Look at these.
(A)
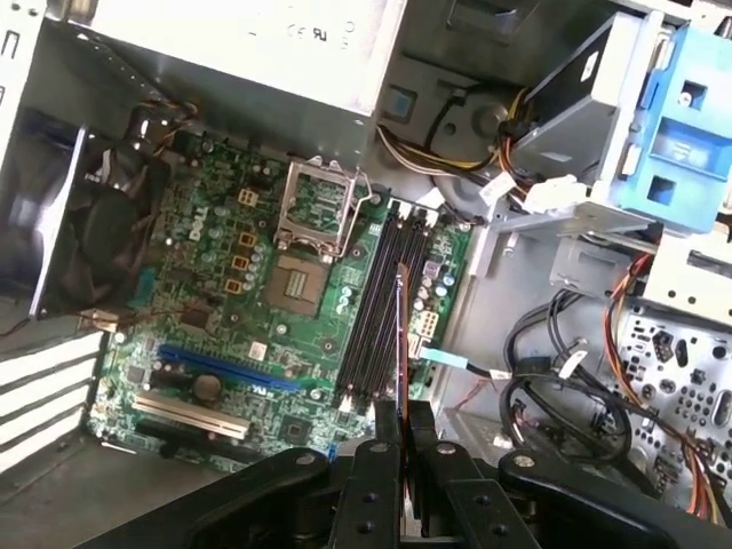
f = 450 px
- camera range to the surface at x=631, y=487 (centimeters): 29.7
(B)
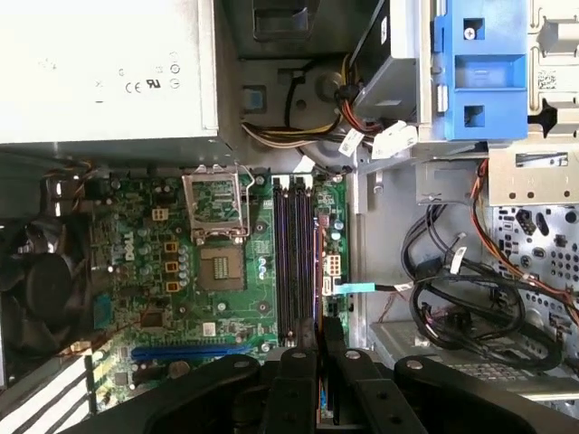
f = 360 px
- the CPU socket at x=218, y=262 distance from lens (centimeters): 33.3
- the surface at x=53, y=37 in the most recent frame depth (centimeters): 18.2
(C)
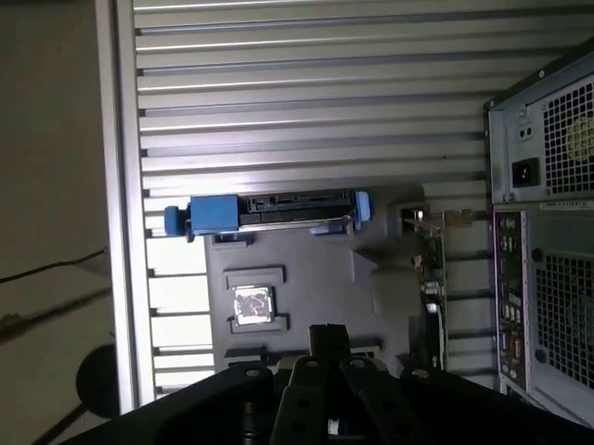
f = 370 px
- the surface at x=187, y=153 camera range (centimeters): 36.1
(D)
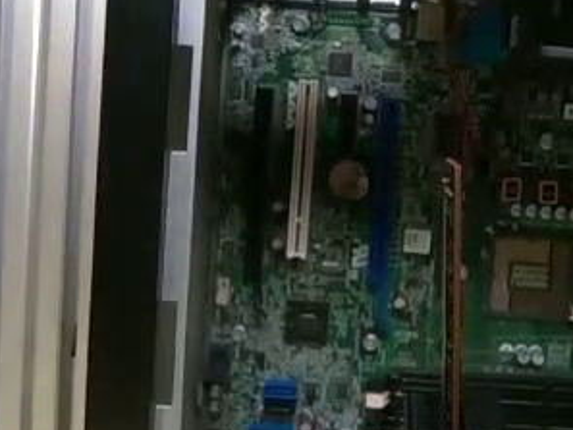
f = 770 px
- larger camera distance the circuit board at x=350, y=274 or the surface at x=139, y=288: circuit board at x=350, y=274
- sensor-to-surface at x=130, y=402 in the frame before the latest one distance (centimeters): 36.4
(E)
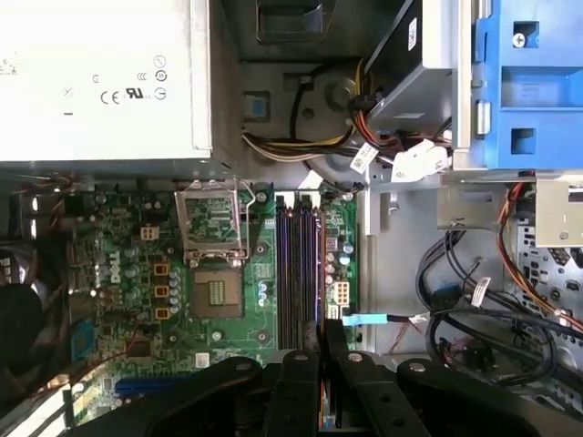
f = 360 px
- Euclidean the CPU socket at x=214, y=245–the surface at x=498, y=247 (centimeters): 22.2
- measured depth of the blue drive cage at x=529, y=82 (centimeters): 15.2
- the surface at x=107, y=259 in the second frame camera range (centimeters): 33.1
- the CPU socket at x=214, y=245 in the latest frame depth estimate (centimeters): 29.4
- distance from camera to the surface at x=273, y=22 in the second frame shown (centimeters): 18.8
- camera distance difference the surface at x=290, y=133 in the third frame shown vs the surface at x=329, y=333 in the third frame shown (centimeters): 20.8
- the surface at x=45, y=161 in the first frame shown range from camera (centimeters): 20.4
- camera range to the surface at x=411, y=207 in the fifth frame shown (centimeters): 32.1
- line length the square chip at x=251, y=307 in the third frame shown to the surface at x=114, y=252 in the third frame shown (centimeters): 14.7
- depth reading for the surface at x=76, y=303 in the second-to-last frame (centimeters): 41.1
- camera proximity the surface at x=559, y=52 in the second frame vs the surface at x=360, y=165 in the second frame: surface at x=559, y=52 in the second frame
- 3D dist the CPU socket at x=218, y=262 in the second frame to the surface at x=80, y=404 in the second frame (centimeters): 17.9
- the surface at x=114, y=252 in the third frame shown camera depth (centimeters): 36.0
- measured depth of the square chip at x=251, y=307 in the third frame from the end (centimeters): 34.4
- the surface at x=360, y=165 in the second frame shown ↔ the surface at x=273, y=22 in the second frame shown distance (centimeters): 17.5
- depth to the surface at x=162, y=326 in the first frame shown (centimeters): 34.7
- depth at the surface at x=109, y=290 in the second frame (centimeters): 33.2
